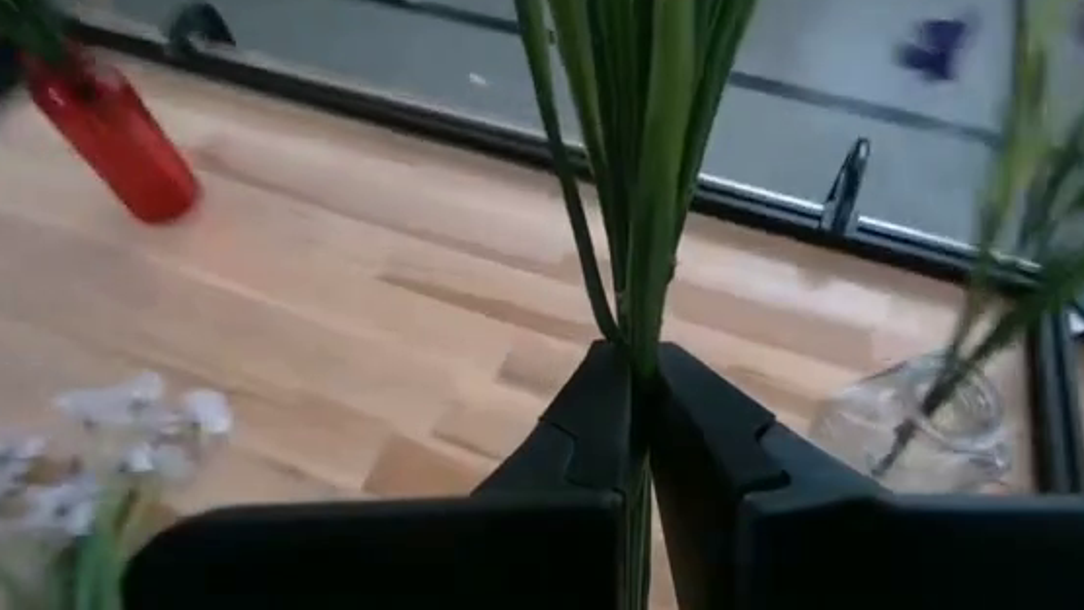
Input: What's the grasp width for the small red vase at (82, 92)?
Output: 2.1 inches.
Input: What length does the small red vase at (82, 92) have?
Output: 4.9 inches.
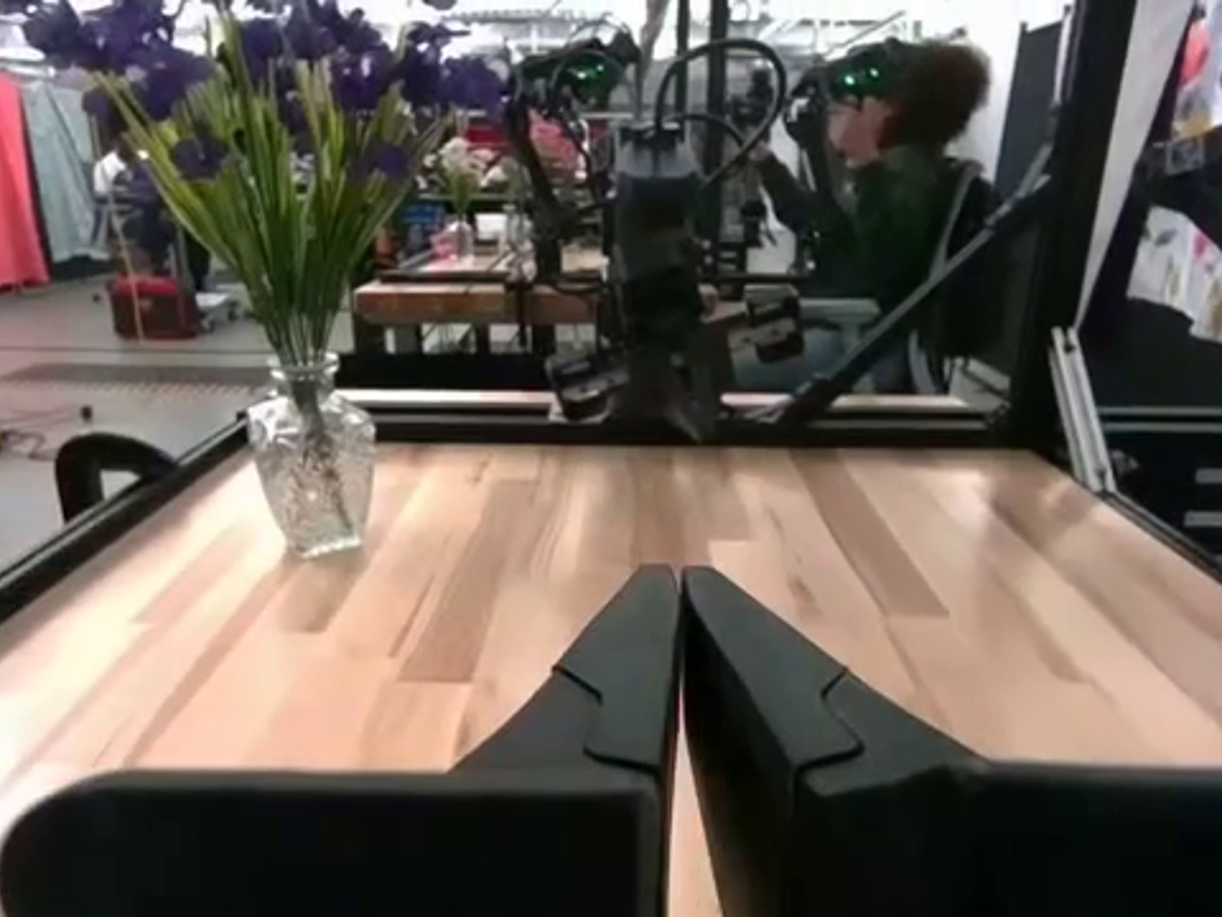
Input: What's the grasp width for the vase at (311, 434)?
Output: 2.9 inches.
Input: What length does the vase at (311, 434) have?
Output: 5.0 inches.
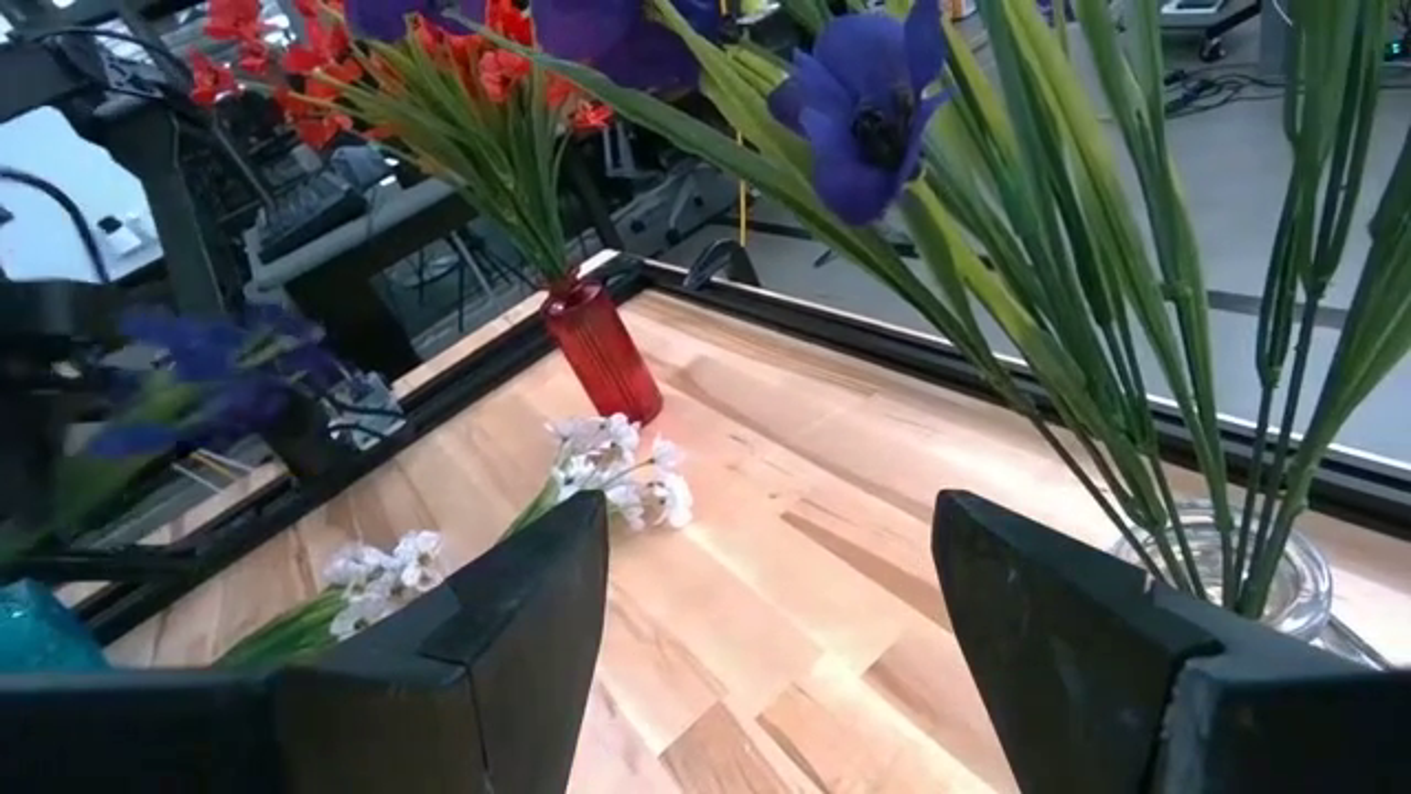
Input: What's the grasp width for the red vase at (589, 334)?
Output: 1.9 inches.
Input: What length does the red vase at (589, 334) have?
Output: 4.7 inches.
